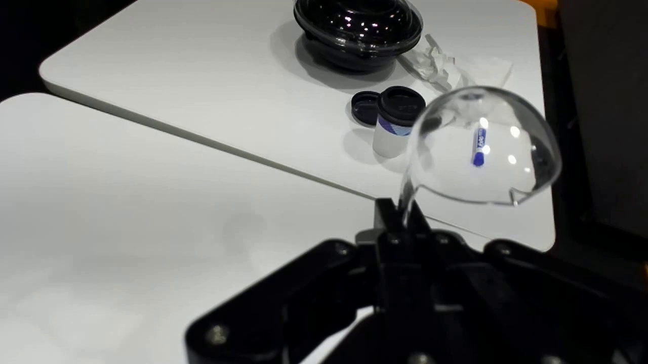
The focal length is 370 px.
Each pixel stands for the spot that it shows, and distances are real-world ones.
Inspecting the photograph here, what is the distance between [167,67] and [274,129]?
23.9 cm

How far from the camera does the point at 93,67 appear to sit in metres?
0.648

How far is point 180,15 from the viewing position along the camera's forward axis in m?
0.781

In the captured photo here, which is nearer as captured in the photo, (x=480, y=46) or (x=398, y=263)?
(x=398, y=263)

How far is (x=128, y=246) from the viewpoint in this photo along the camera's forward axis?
46.3 centimetres

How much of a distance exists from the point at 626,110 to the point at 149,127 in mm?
1651

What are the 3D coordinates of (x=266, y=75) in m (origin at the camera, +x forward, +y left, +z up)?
(0.705, 0.114, 0.204)

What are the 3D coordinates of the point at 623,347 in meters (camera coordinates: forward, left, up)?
(0.090, -0.072, -0.040)

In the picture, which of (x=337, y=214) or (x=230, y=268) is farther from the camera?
(x=337, y=214)

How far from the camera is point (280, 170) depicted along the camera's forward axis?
22.63 inches

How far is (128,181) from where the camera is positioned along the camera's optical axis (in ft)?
1.706

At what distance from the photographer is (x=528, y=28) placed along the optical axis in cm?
98.5

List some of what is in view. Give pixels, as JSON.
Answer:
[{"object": "clear spoon", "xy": [498, 146]}]

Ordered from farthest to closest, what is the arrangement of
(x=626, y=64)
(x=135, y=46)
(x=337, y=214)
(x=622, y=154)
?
1. (x=626, y=64)
2. (x=622, y=154)
3. (x=135, y=46)
4. (x=337, y=214)

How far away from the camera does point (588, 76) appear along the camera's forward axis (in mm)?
1786

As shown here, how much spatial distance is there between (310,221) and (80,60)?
1.663 feet

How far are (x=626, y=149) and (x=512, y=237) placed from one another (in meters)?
1.131

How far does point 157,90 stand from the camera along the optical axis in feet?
2.089
